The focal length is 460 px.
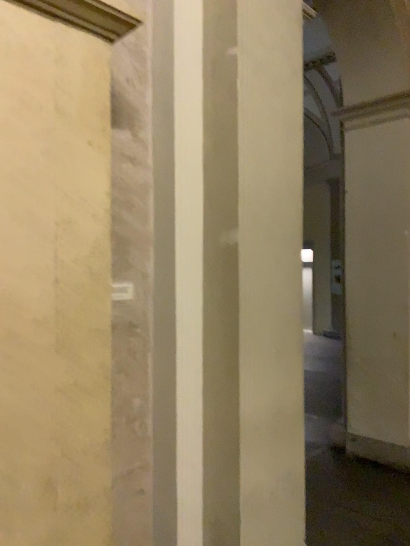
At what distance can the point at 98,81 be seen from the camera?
1.66 metres

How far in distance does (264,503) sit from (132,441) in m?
0.70

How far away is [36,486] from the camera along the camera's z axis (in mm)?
1478

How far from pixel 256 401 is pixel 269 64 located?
1.61m

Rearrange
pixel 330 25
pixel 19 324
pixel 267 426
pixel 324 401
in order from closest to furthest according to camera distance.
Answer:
pixel 19 324 → pixel 267 426 → pixel 330 25 → pixel 324 401

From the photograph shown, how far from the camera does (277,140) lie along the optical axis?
227 centimetres

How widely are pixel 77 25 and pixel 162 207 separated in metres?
0.78

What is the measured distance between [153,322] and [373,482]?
2.70 metres

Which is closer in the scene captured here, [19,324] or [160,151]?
[19,324]

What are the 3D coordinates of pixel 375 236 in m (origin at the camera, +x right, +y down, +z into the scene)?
(1.51, -0.31, 4.08)

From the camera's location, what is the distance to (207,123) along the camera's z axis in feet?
7.00

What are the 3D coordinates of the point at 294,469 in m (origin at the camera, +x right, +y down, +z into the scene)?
(0.46, 1.03, 2.38)

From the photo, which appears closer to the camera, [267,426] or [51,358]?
[51,358]

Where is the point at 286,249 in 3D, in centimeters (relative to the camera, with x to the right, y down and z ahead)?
(41, -11, 232)

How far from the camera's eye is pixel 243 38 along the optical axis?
81.5 inches

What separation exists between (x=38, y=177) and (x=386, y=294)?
335 centimetres

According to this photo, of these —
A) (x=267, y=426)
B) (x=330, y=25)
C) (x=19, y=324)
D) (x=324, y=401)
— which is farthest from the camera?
(x=324, y=401)

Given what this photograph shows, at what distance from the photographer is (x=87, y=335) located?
1.61 m

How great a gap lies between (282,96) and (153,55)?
2.17 feet

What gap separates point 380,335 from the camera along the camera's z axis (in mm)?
4059

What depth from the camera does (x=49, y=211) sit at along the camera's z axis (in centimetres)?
152

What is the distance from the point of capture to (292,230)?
2.37m

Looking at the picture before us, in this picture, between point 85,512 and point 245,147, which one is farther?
point 245,147
